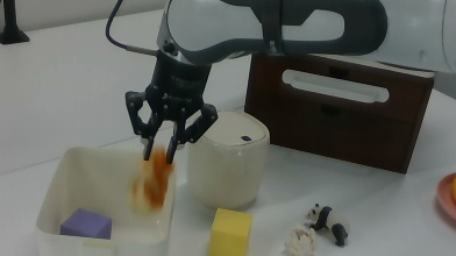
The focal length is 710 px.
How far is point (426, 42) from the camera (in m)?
0.667
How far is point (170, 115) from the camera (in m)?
1.004
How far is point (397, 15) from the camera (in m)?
0.667
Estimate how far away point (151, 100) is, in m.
0.985
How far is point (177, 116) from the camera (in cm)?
100.7
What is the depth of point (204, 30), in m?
0.759
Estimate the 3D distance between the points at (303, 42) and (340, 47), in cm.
3.9
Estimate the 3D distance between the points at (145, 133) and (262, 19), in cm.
34.5
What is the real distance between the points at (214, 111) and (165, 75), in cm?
10.3
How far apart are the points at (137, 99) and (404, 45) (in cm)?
42.1
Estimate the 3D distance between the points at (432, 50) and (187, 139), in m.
0.443
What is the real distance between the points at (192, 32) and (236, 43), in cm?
5.2
